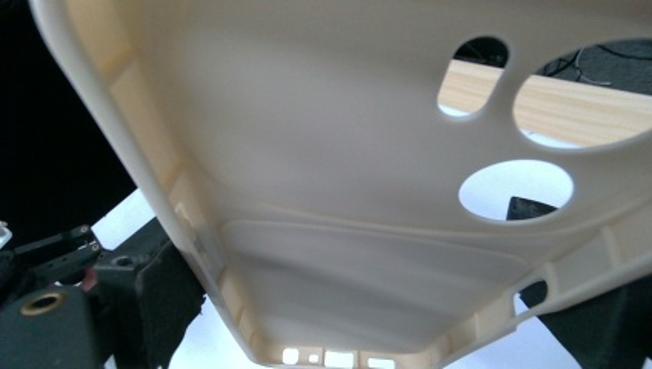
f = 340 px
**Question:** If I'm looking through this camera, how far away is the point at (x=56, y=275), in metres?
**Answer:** 0.284

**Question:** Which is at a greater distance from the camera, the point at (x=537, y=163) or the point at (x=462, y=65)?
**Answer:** point at (x=462, y=65)

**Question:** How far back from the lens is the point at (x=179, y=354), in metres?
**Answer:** 0.307

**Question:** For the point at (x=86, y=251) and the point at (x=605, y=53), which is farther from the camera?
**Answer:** point at (x=605, y=53)

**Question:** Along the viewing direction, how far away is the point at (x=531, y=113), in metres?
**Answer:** 0.329

